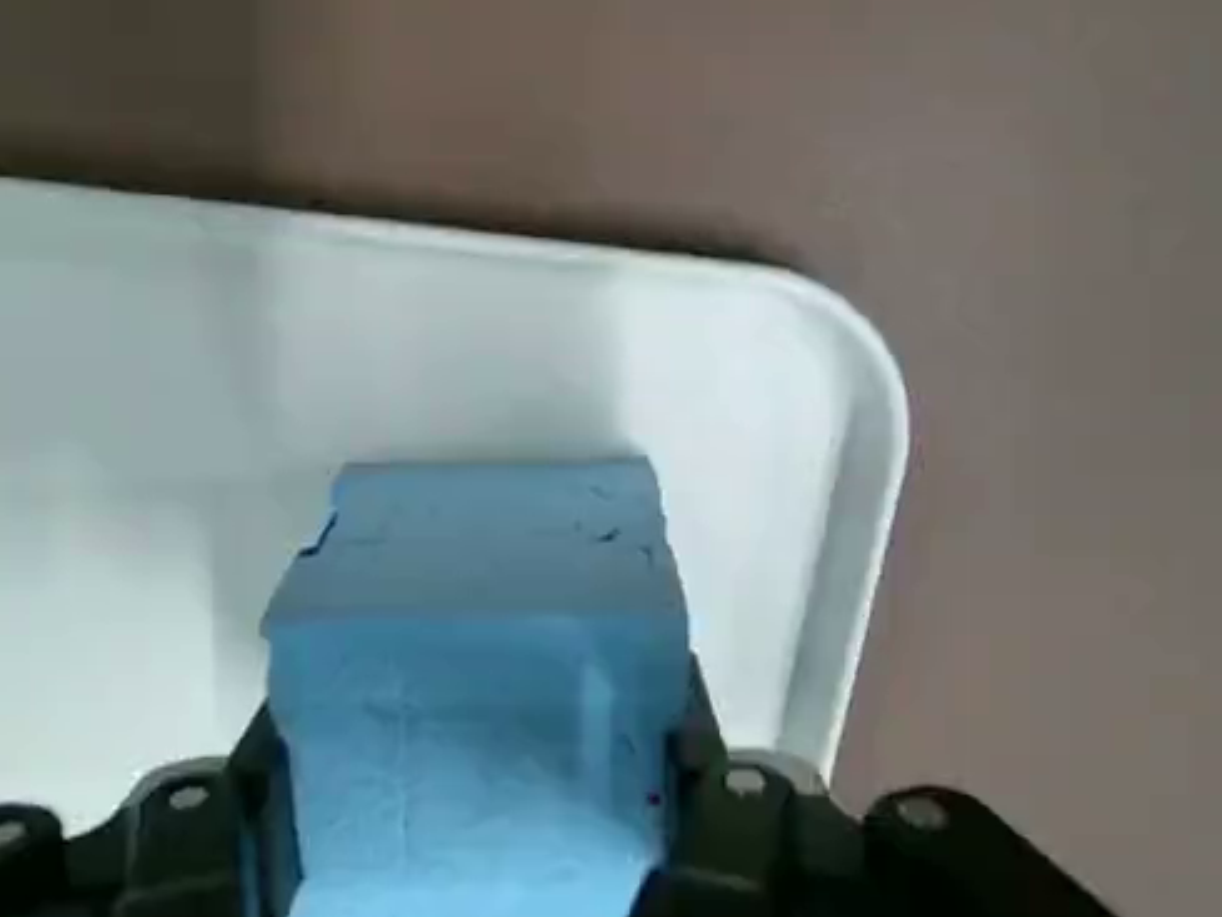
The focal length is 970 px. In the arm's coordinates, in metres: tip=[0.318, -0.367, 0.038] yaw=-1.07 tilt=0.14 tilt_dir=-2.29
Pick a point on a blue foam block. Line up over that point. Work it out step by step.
Blue foam block: pixel (483, 618)
Spot straight below the gripper: (500, 698)
Gap right in the image ≈ -0.002 m
Gap up in the image ≈ 0.026 m
Image right, in the arm's axes = (cos(yaw), sin(yaw)) = (cos(-1.07), sin(-1.07)) = (0.480, -0.877)
Image up, in the arm's axes = (-sin(yaw), cos(yaw)) = (0.877, 0.480)
Move = gap right · image right + gap up · image up = -0.002 · (0.480, -0.877) + 0.026 · (0.877, 0.480) = (0.022, 0.014) m
Target = tip + move = (0.318, -0.367) + (0.022, 0.014) = (0.340, -0.353) m
Distance to move = √(0.022² + 0.014²) = 0.026 m
Already lined up (within 0.02 m)? 0.026 ≥ 0.02, so no
